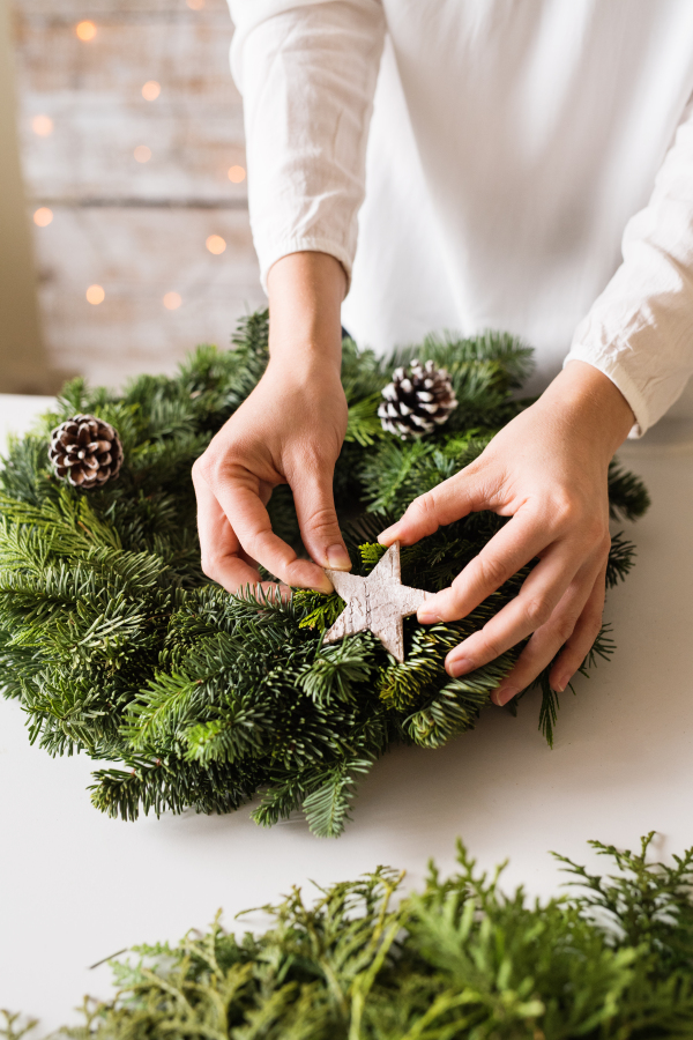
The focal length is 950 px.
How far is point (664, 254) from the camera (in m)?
0.502
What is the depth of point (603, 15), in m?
0.548
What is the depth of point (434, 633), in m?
0.431
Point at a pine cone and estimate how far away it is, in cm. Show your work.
Position in the image: (417, 400)
Edge pixels: (384, 429), (446, 371)
Apparent size = sqrt((446 - 384)^2 + (429 - 371)^2) = 85 px
Actual size: about 5.0 cm
Distance = focal length * actual size / apparent size = 950 * 5.0 / 85 = 55.9 cm
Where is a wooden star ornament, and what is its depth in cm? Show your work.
Position in the image: (375, 603)
Edge pixels: (337, 641), (399, 543)
Apparent size = sqrt((399 - 337)^2 + (641 - 543)^2) = 116 px
Actual size: about 5.2 cm
Distance = focal length * actual size / apparent size = 950 * 5.2 / 116 = 42.6 cm
